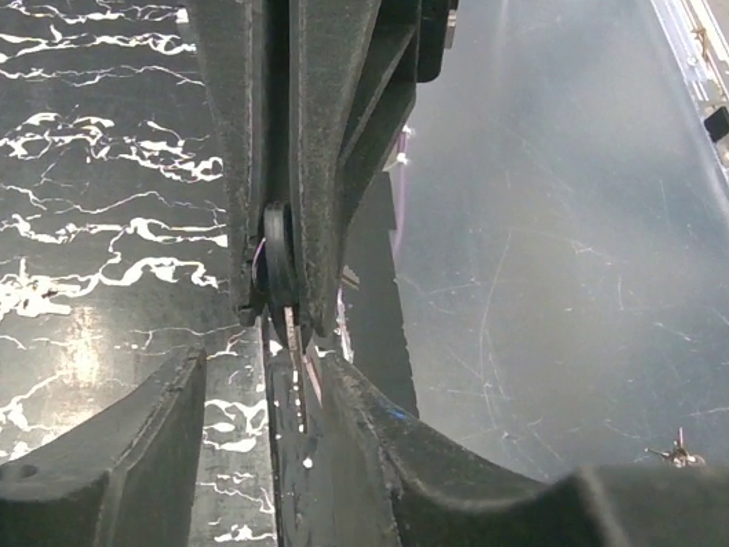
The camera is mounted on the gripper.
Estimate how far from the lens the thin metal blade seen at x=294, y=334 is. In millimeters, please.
143

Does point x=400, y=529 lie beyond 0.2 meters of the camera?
No.

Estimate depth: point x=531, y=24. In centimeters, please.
74

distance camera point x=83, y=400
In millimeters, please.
426

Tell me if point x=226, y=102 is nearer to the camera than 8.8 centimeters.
No.

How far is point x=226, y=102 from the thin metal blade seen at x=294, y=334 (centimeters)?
6

